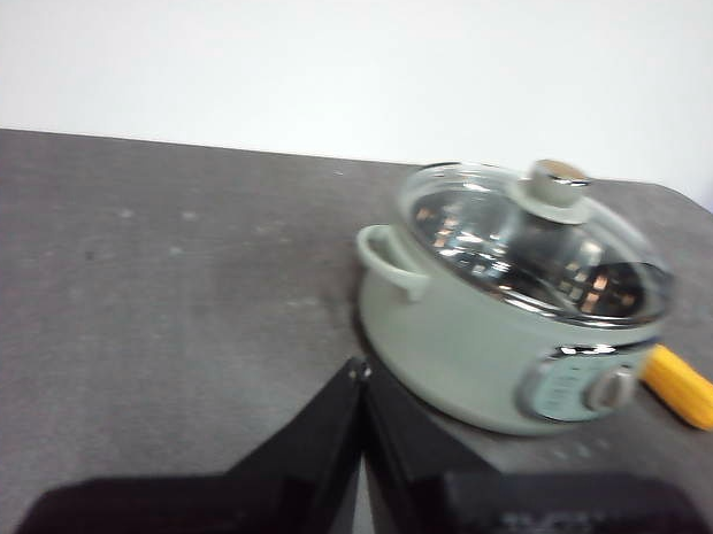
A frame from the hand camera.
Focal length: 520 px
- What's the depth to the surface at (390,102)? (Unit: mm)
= 801
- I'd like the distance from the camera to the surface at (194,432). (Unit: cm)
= 37.1
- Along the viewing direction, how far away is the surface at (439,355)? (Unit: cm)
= 39.2
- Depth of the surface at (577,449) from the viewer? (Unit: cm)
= 43.7
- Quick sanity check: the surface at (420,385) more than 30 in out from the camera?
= No.
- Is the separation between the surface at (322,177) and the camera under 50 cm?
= No.
